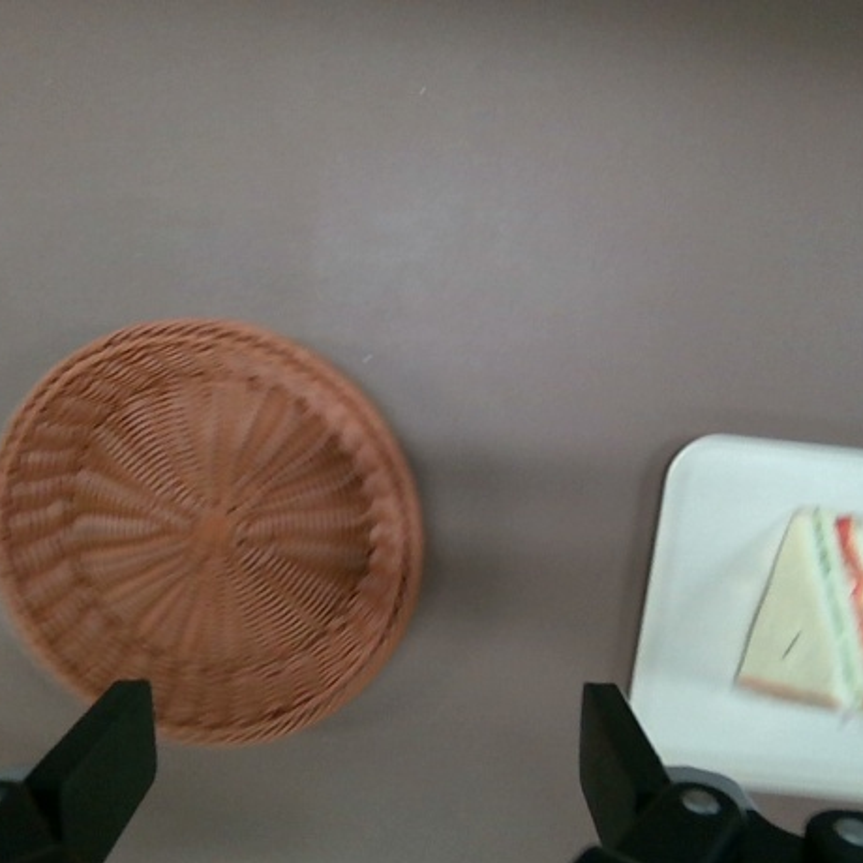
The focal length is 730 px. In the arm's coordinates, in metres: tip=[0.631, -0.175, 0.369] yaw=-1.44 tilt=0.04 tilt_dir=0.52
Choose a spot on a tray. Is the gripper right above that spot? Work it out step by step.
Tray: pixel (723, 561)
Spot straight below the gripper: (413, 479)
Offset right in the image ≈ 0.226 m
Offset up in the image ≈ -0.072 m
Image right, in the arm's axes = (cos(yaw), sin(yaw)) = (cos(-1.44), sin(-1.44)) = (0.130, -0.991)
Image up, in the arm's axes = (-sin(yaw), cos(yaw)) = (0.991, 0.130)
Move = offset right * image right + offset up * image up = 0.226 * (0.130, -0.991) + (-0.072) * (0.991, 0.130) = (-0.042, -0.233) m
New position = tip + move = (0.631, -0.175) + (-0.042, -0.233) = (0.589, -0.408) m
Length of the move = sqrt((-0.042)^2 + (-0.233)^2) = 0.237 m
Lined up (within 0.02 m)? 0.237 >= 0.02, so no
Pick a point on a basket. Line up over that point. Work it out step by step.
Basket: pixel (197, 528)
Spot straight below the gripper: (413, 479)
Offset right in the image ≈ -0.158 m
Offset up in the image ≈ -0.042 m
Image right, in the arm's axes = (cos(yaw), sin(yaw)) = (cos(-1.44), sin(-1.44)) = (0.130, -0.991)
Image up, in the arm's axes = (-sin(yaw), cos(yaw)) = (0.991, 0.130)
Move = offset right * image right + offset up * image up = -0.158 * (0.130, -0.991) + (-0.042) * (0.991, 0.130) = (-0.062, 0.151) m
New position = tip + move = (0.631, -0.175) + (-0.062, 0.151) = (0.569, -0.024) m
Length of the move = sqrt((-0.062)^2 + 0.151^2) = 0.163 m
Lined up before the move (within 0.02 m)? 0.163 >= 0.02, so no
